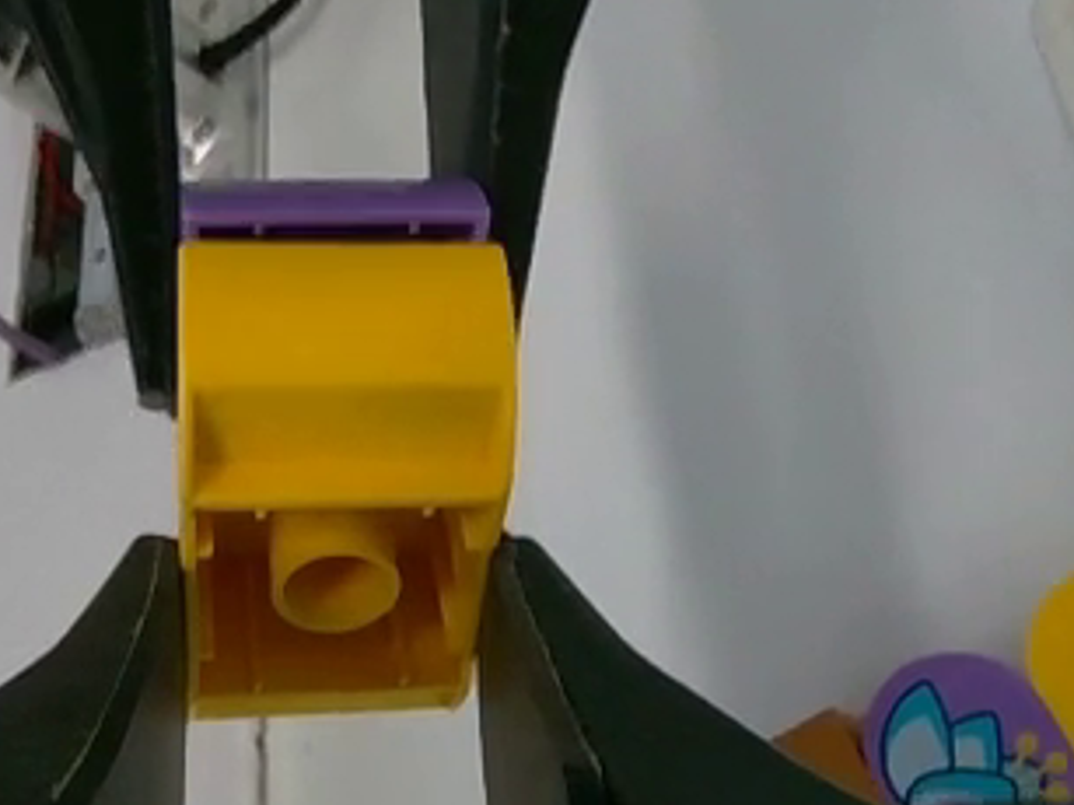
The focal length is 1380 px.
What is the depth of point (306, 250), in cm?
13.4
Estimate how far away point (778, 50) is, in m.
0.41
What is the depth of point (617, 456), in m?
0.39
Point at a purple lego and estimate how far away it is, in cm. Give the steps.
Position in the image: (428, 211)
Edges: (183, 210), (484, 210)
Apparent span = 484 - 183 = 301 px
Actual span ≈ 3.1 cm
Distance = focal length * actual span / apparent span = 1380 * 3.1 / 301 = 14.2 cm
